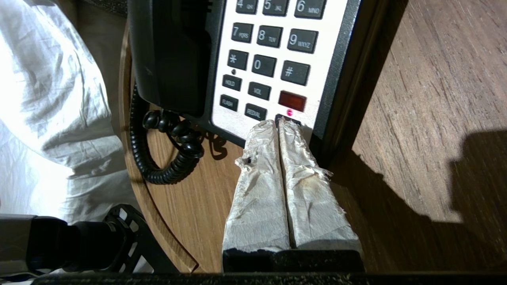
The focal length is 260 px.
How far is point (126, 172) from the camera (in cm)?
58.3
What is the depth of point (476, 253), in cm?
11.3
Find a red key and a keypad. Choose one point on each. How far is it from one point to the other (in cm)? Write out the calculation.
Red key: at (292, 100), depth ≈ 12.6 cm
Keypad: at (273, 47), depth ≈ 12.9 cm
Gap across the image ≈ 2.9 cm
Depth gap = 12.9 - 12.6 = 0.3 cm
Straight-line distance = √(gap across the image² + depth gap²) = √(2.9² + 0.3²) = 2.9 cm
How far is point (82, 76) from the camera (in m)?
0.423
